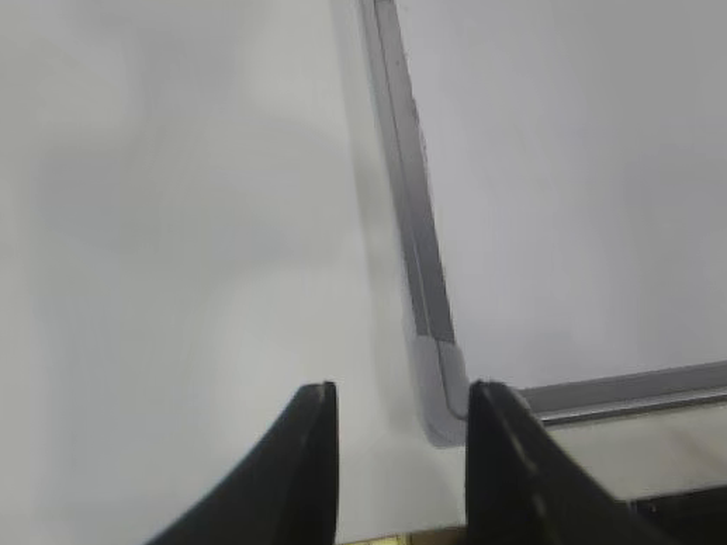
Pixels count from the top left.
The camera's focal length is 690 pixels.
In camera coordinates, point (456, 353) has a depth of 33.3cm.
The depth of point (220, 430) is 32.7cm.
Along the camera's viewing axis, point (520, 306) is 34.0cm out.
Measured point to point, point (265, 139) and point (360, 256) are 8.5cm apart.
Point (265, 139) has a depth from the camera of 37.2cm.
